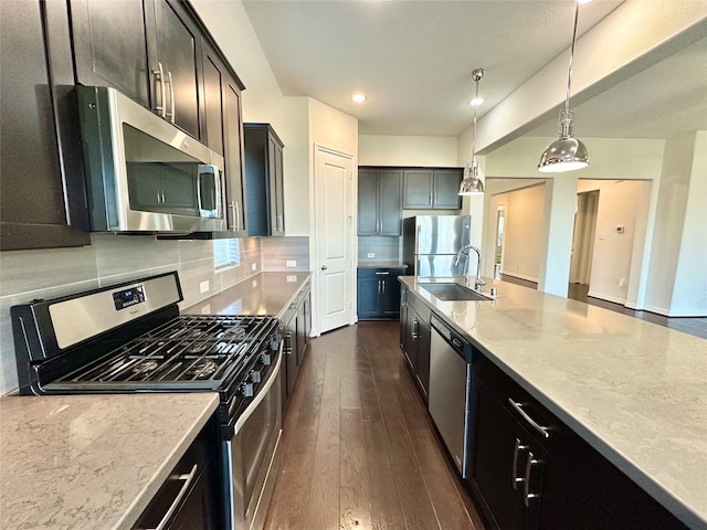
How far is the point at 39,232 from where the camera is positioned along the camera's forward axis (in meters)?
0.75

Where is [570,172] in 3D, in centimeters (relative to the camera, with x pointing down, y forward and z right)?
(-153, 503, 360)

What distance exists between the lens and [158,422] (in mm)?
764

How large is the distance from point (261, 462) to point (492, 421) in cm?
104

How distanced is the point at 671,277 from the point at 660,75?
11.9 ft

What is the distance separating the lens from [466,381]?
154 centimetres

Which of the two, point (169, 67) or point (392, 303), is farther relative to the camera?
point (392, 303)

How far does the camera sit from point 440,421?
1.94 m

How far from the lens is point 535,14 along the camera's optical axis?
216 centimetres

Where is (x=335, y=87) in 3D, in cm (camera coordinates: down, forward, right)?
(-197, 338, -20)

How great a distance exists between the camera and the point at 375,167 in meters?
4.87

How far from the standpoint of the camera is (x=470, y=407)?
1535 millimetres

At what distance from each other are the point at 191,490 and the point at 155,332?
32.8 inches

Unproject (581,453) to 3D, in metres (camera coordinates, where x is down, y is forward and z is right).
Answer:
(0.52, 0.84, 0.63)

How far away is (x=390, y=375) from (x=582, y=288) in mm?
6812

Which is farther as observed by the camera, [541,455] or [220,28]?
[220,28]

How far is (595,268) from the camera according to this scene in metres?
6.47

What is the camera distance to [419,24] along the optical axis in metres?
2.29

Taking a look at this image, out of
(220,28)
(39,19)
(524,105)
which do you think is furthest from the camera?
(524,105)

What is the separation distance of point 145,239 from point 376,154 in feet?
13.7

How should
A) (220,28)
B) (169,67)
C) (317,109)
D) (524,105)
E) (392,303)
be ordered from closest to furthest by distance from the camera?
(169,67), (220,28), (524,105), (317,109), (392,303)

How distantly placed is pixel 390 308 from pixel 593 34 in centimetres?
371

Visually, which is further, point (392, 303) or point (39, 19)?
point (392, 303)
